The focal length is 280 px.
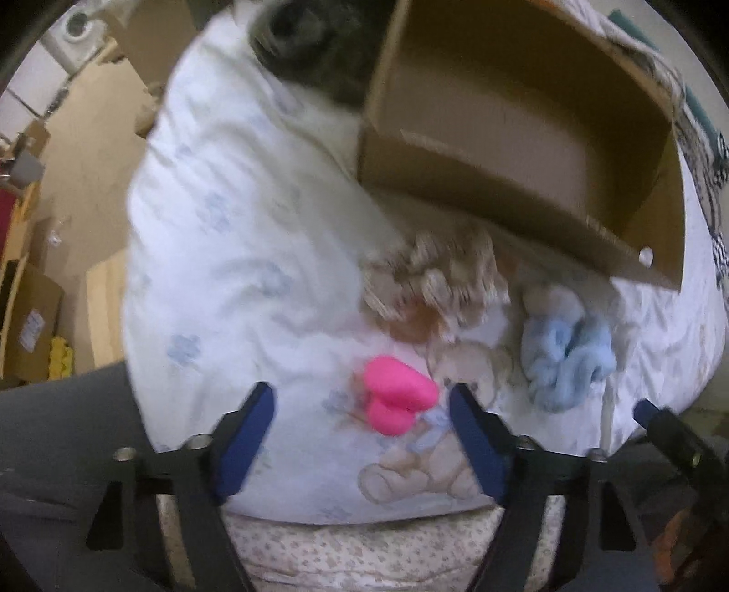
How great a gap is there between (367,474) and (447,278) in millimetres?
138

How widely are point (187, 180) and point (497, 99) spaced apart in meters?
0.278

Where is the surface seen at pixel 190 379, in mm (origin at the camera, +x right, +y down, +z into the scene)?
(-115, 47, 160)

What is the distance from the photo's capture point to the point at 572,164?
193 mm

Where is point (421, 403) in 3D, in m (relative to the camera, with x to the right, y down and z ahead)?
(0.033, 0.052, 0.147)

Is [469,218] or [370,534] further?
[370,534]

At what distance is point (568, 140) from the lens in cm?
18.8

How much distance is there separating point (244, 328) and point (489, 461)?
0.513 ft

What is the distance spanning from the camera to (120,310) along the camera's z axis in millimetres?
160

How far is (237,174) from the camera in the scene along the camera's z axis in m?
0.175

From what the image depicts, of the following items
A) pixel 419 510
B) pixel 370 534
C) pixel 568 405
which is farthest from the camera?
pixel 370 534

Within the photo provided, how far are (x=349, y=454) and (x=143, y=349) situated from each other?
164 mm

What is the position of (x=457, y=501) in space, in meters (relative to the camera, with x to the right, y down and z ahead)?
(0.077, 0.153, 0.177)

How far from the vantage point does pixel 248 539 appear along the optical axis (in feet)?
0.595

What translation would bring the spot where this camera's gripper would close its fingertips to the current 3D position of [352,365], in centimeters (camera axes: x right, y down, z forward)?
(-0.5, 0.0, 4.3)

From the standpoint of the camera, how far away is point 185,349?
16.1 cm

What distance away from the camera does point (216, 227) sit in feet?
0.561

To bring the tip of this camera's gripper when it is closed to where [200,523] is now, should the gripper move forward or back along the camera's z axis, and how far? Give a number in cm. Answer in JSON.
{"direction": "back", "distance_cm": 9.0}

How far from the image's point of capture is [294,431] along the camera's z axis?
16.6 cm

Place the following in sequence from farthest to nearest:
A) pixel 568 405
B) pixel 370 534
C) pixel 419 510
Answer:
pixel 370 534 > pixel 419 510 > pixel 568 405

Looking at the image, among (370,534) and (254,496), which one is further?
(370,534)

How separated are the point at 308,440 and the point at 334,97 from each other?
0.266 m

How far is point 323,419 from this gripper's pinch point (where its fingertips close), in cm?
5.6

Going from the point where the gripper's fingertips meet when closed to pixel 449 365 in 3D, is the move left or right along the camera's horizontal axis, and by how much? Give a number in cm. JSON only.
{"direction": "right", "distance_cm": 6.0}

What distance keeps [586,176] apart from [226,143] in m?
0.338

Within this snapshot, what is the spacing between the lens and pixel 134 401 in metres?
0.153

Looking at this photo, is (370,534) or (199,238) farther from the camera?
(370,534)
